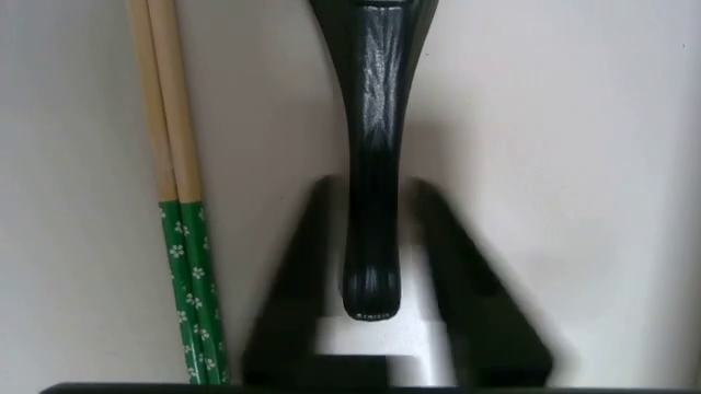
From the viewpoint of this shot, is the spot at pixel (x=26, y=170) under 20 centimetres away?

yep

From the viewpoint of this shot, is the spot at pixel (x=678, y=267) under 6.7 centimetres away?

nope

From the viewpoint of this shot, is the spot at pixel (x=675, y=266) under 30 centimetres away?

yep

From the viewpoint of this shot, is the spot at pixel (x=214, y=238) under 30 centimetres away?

yep

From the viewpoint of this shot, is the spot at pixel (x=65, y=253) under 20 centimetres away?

yep

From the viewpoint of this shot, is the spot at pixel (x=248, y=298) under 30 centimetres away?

yep

